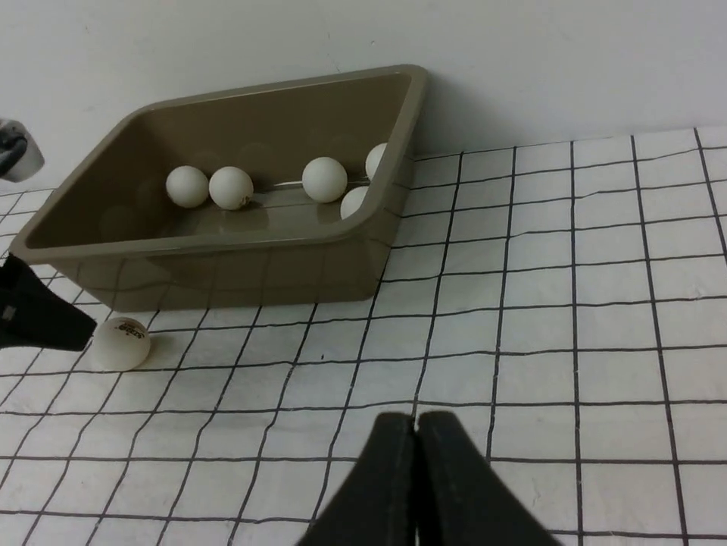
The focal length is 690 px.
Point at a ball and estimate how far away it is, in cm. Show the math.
Location: (322, 177)
Endpoints: (314, 159), (334, 200)
Size in the image = sqrt((334 - 314)^2 + (200 - 159)^2) = 46 px
Real size: about 3.9 cm
Depth = focal length * real size / size in the image = 690 * 3.9 / 46 = 58.5 cm
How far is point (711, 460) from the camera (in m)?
0.349
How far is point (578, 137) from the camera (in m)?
0.595
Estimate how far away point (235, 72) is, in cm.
62.8
